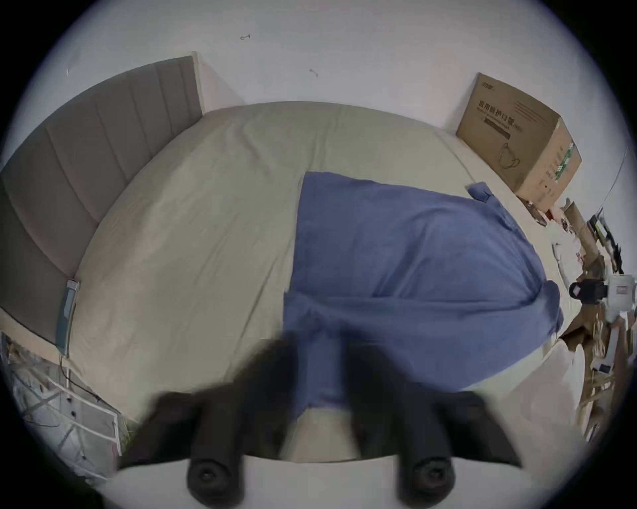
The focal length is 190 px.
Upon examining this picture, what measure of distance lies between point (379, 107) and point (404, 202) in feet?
2.782

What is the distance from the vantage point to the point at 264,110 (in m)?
0.626

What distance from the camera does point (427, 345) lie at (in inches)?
6.91

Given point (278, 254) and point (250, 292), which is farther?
point (278, 254)

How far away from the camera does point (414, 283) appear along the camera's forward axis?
228 millimetres

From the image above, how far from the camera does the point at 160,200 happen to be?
28.9 centimetres

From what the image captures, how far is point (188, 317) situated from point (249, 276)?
0.093m

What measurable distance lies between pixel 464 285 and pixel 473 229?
152 millimetres

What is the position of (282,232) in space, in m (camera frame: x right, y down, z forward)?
(-0.051, -0.032, 0.260)

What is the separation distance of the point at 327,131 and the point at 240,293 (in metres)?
0.511

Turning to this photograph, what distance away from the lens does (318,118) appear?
1.847ft

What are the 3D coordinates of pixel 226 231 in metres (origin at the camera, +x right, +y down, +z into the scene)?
(-0.136, -0.036, 0.254)

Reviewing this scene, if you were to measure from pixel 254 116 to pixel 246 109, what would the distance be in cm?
16.6

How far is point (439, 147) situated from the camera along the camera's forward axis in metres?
0.554

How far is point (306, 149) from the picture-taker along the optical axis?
0.405 metres

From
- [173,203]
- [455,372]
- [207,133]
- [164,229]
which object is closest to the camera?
[455,372]

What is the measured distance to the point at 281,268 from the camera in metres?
0.229

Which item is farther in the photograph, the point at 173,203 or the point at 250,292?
the point at 173,203

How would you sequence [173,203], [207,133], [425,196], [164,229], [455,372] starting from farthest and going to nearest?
[207,133] → [425,196] → [173,203] → [164,229] → [455,372]

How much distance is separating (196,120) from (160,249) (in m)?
0.819

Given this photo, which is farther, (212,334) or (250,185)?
(250,185)

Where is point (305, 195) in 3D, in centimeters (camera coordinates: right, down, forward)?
(-2.3, -10.1, 30.6)

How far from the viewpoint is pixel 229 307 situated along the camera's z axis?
196 millimetres
